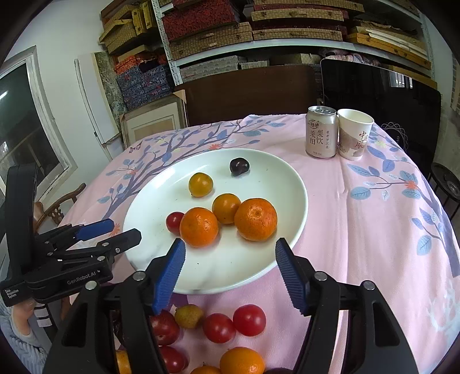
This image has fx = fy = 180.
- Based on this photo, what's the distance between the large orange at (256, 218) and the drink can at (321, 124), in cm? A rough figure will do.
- The straight-line distance between the large orange at (256, 218) and the drink can at (321, 124) is 21 centimeters.
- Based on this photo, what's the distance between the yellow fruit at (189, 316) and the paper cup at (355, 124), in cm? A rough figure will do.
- The straight-line distance between the yellow fruit at (189, 316) and the paper cup at (355, 124) is 35 centimeters.
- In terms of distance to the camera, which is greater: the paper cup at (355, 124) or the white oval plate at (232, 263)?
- Between the white oval plate at (232, 263) and the paper cup at (355, 124), the one that lies farther from the camera is the paper cup.
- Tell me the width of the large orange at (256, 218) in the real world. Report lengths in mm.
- To grasp the large orange at (256, 218), the gripper must open about 46 millimeters.
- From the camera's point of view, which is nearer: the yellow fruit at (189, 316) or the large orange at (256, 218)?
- Measured from the camera, the closer of the yellow fruit at (189, 316) and the large orange at (256, 218) is the yellow fruit.
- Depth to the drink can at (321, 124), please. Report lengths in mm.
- From the lens, the drink can at (321, 124) is about 257 millimeters away.
